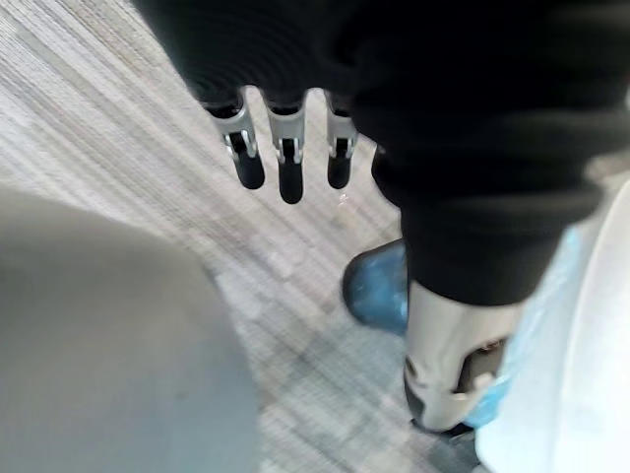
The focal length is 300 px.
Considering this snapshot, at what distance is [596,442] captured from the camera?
1.317 ft

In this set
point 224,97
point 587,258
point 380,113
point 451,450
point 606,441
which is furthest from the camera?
point 451,450

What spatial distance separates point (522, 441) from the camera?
0.473 metres

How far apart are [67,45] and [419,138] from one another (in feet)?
2.415

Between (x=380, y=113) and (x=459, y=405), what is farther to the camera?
(x=459, y=405)

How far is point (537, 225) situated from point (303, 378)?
0.611m

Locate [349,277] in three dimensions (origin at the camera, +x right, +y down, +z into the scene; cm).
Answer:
(5.9, 6.7, 63.1)

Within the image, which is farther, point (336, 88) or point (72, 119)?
point (72, 119)

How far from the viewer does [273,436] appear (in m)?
0.559

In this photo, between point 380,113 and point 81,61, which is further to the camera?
point 81,61

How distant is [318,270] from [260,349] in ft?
0.643

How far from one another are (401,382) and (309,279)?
32.6cm

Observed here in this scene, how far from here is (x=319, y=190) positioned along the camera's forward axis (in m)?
0.677

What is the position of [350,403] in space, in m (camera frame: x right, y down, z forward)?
(0.060, 0.332, 0.631)

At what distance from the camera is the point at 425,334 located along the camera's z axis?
95 millimetres

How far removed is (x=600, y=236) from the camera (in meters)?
0.533

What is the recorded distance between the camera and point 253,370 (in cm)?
56.2

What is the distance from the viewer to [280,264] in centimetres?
61.3

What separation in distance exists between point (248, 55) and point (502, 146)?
0.058 meters

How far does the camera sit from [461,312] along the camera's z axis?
81mm

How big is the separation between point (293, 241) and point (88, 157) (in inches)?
15.21

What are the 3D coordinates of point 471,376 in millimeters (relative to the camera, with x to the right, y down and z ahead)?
(51, 45, 102)

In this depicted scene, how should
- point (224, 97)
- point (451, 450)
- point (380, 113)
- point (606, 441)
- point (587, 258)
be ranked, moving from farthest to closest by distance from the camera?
1. point (451, 450)
2. point (587, 258)
3. point (606, 441)
4. point (224, 97)
5. point (380, 113)
